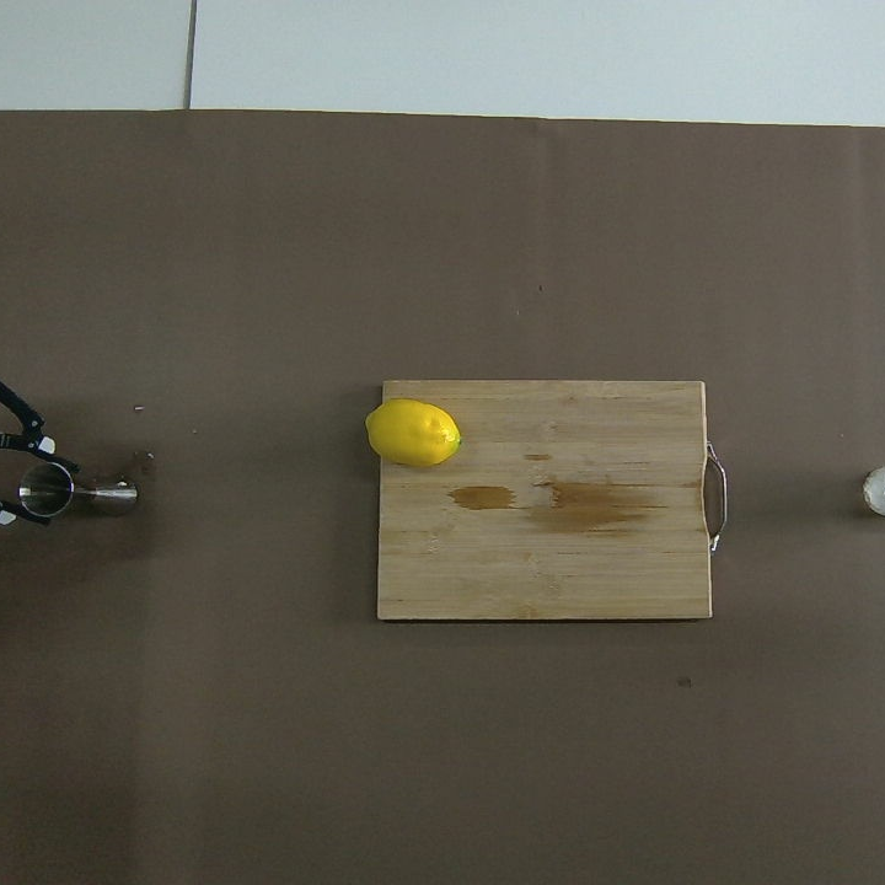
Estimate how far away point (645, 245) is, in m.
0.914
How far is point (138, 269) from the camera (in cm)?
89.6
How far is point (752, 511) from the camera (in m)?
0.875
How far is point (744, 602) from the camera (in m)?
0.860
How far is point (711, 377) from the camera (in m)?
0.889
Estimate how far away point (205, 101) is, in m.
0.926
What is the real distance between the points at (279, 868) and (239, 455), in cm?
41.0
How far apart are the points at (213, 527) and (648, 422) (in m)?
0.458
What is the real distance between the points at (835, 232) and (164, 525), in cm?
77.5
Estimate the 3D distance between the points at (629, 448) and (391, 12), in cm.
56.5
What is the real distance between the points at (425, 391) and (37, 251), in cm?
44.5
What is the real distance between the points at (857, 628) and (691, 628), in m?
0.170
